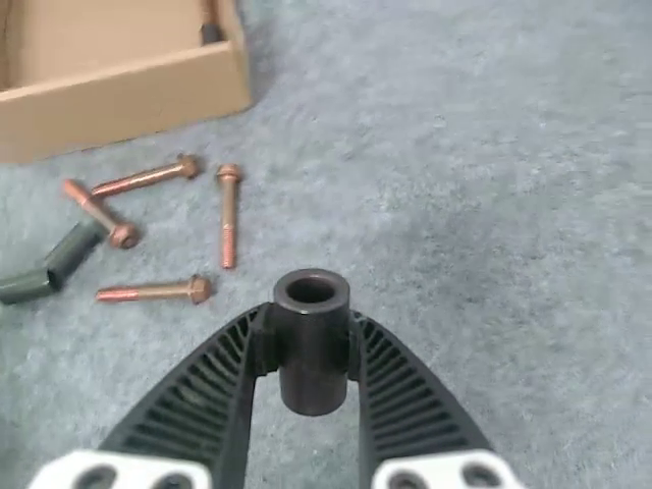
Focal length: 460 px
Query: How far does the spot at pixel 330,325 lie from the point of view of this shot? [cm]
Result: 11.8 centimeters.
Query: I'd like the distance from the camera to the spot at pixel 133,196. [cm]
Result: 33.4 centimeters.
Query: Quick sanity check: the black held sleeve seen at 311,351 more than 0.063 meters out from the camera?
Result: Yes.
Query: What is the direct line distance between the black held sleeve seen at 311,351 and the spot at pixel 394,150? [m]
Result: 0.251 meters.
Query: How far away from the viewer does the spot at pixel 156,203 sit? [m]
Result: 0.332 meters.
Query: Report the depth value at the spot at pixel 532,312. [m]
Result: 0.308 meters.
